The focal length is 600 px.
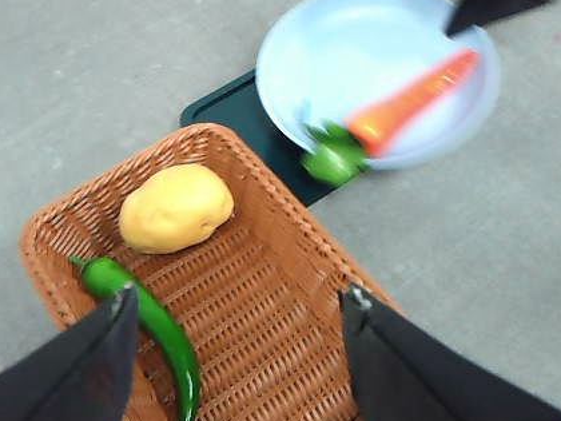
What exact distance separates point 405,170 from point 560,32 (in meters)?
0.241

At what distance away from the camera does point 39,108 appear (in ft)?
2.048

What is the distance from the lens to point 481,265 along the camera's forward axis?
19.80 inches

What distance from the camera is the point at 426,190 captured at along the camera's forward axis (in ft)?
1.782

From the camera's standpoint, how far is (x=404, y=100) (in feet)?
1.878

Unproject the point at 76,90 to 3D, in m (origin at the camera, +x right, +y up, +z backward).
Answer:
(-0.219, 0.129, -0.636)

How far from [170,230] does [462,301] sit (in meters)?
0.233

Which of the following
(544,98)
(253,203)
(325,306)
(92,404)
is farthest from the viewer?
(544,98)

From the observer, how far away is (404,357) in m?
0.098

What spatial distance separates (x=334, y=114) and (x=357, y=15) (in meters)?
0.134

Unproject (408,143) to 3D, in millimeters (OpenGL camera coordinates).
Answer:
(115, 61, -555)

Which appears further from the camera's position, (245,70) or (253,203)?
(245,70)

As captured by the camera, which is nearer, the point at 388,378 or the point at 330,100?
the point at 388,378

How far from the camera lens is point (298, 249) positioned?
46.7 cm

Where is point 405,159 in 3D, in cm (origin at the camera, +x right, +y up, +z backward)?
(10.9, 4.5, -53.9)

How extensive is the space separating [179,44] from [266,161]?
196 mm

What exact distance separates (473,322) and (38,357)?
16.87 inches

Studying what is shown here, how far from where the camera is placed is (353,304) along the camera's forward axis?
122 mm

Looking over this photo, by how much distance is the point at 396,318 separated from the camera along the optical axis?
11.4cm

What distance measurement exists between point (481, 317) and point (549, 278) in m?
0.065

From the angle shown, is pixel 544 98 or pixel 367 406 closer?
pixel 367 406

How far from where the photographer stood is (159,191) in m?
0.468

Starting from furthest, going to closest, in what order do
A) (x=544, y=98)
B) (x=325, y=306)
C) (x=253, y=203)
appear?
(x=544, y=98) → (x=253, y=203) → (x=325, y=306)
